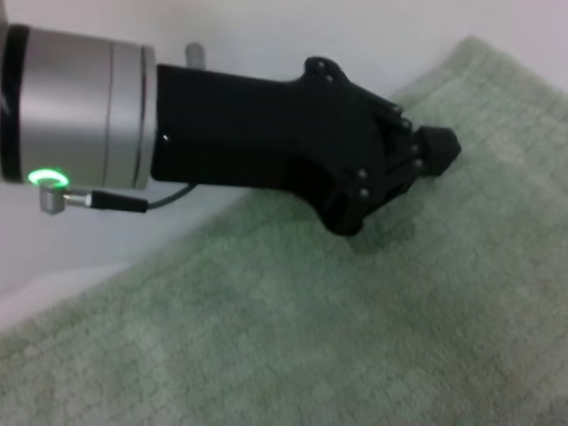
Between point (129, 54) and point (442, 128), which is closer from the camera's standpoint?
point (129, 54)

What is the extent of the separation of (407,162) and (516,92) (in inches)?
3.77

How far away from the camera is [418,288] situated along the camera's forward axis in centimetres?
24.5

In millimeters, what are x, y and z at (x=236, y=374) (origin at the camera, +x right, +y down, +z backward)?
(-23, 69, -232)

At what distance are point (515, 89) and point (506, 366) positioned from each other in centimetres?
15.5

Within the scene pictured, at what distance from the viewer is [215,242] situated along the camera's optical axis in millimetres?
267

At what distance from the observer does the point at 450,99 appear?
0.30 m

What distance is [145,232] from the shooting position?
0.27 meters

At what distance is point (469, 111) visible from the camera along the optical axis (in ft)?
0.96

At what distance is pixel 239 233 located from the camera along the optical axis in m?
0.27

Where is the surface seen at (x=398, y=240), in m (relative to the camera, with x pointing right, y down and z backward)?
(0.052, 0.012, -0.259)

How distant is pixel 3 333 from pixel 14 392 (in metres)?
0.03

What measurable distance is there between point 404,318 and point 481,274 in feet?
0.14

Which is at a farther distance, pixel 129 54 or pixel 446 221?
pixel 446 221

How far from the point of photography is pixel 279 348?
236 mm

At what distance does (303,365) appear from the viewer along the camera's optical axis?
0.760ft

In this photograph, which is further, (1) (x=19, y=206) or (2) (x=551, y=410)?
(1) (x=19, y=206)

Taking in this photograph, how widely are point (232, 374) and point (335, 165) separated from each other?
3.92 inches

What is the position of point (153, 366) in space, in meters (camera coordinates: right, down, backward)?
(-0.060, 0.067, -0.237)

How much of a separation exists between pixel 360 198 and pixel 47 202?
0.435 ft

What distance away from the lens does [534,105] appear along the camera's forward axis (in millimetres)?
291
